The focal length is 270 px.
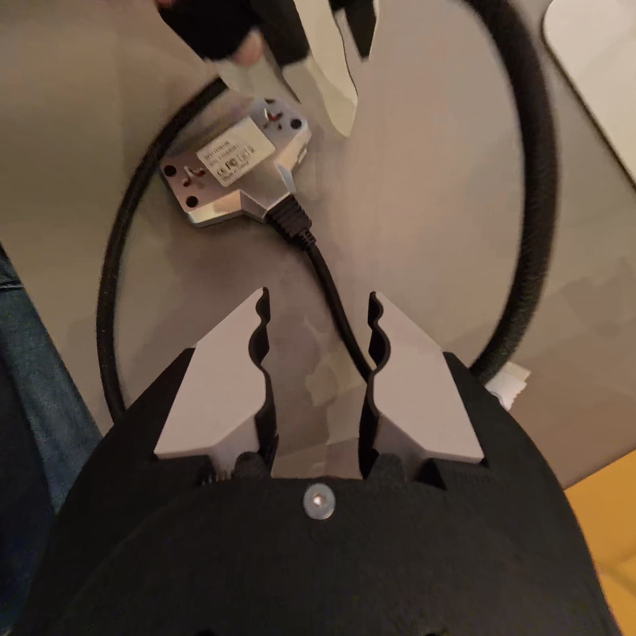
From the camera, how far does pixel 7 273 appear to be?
19.5 centimetres

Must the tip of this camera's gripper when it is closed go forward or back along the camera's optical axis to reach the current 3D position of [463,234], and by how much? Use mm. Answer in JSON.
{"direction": "forward", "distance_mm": 39}

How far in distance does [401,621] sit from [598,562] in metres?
0.181

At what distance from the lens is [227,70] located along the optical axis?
0.121 m

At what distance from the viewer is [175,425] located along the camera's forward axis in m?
0.067

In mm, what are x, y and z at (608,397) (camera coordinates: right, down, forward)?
(208, 57, 191)

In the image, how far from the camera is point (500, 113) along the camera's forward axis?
198mm

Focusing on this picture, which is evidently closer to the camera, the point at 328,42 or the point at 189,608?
the point at 189,608

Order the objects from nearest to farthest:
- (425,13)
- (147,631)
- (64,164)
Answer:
(147,631) → (64,164) → (425,13)

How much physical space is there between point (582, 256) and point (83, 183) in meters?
0.351

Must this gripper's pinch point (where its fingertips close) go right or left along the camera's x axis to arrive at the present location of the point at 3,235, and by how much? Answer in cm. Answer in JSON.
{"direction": "left", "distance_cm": 19.9}

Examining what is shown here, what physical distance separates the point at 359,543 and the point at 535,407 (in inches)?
8.12

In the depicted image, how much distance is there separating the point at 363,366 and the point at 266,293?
8.7cm

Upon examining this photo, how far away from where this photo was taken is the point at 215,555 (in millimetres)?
43

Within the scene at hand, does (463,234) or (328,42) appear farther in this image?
(463,234)

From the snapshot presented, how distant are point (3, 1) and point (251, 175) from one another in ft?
0.678

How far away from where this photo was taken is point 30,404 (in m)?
0.185

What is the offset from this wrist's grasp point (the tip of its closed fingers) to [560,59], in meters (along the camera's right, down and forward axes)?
(0.181, -0.179, 0.047)

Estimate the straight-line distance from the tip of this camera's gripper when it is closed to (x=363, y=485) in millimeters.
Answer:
112

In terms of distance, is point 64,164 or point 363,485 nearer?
point 363,485

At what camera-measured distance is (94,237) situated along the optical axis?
173 mm

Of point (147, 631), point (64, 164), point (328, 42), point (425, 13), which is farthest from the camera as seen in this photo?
point (425, 13)

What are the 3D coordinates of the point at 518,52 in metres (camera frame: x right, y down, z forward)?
(0.054, -0.071, 0.072)

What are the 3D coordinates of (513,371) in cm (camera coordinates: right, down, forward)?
(13.0, 3.6, 17.6)

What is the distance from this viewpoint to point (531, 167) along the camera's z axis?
0.239ft

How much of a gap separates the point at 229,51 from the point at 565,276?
24.4cm

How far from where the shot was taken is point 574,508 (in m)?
0.166
